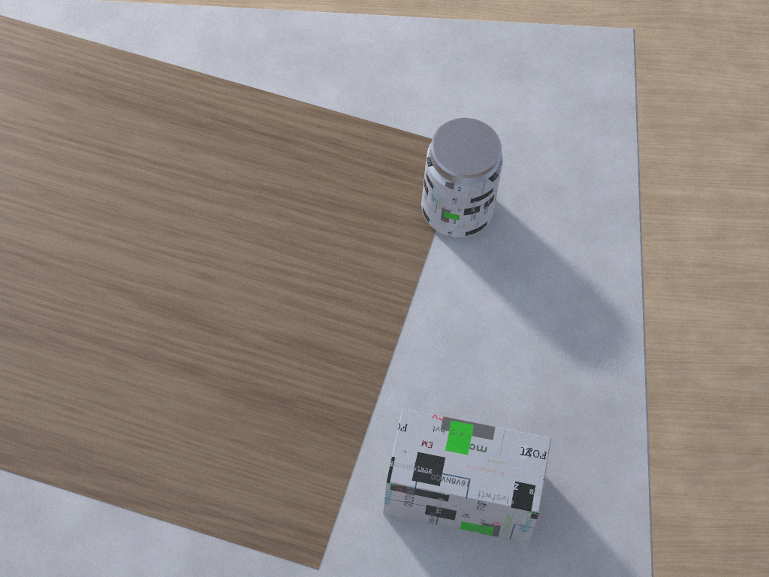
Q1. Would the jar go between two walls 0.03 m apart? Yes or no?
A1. No.

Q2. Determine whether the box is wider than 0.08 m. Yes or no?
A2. Yes.

